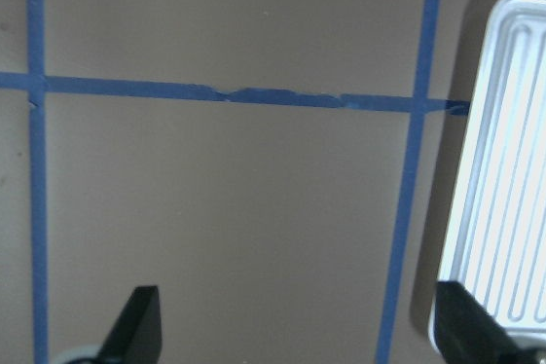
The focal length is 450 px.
[request] Figure out the distance from the fingertips to the ribbed metal tray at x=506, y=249. Roughly is fine.
[reply] 22 centimeters
